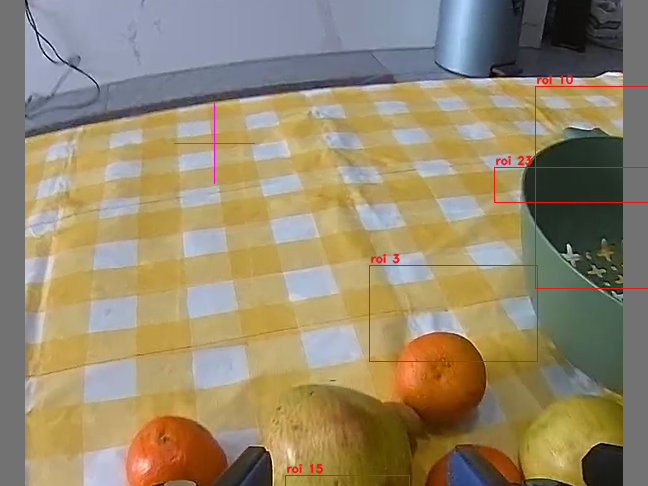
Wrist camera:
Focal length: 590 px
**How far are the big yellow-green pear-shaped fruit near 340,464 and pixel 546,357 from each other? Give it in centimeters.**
16.4 cm

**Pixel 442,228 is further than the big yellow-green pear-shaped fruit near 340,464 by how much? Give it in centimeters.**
20.4 cm

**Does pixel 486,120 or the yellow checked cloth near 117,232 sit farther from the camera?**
pixel 486,120

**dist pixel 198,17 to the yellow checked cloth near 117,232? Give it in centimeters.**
138.0 cm

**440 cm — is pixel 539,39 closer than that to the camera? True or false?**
true

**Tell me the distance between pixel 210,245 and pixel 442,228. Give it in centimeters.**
16.2 cm

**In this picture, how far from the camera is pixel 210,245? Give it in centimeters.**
40.3 cm

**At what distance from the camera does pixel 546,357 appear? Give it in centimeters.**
31.9 cm

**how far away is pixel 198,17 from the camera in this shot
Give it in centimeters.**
161.3 cm

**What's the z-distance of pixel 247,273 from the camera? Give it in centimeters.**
37.9 cm

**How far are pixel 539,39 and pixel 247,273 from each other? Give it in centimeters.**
185.5 cm

